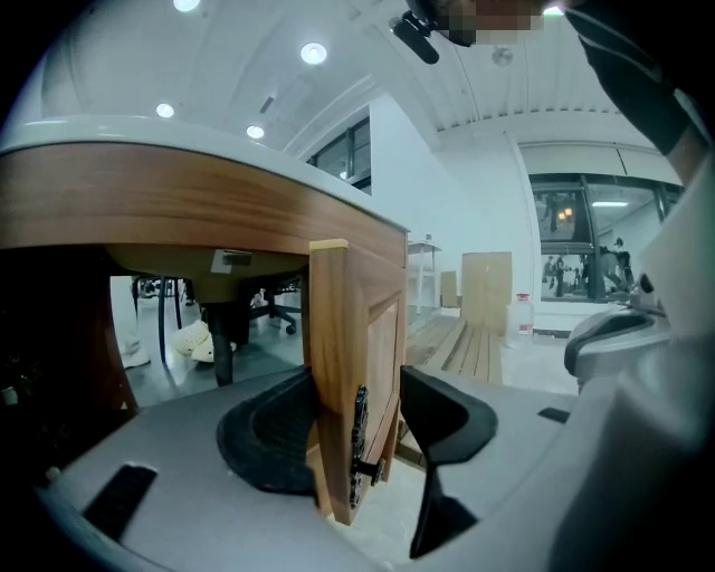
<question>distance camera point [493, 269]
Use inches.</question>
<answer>66.7 in</answer>
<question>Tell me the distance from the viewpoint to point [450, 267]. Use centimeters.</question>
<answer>206.2 cm</answer>
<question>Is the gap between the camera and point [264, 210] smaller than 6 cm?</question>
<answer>no</answer>
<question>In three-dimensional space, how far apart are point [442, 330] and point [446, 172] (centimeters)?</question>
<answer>213.1 cm</answer>
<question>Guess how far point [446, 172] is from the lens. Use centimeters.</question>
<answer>198.5 cm</answer>
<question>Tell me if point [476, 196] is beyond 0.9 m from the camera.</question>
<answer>yes</answer>
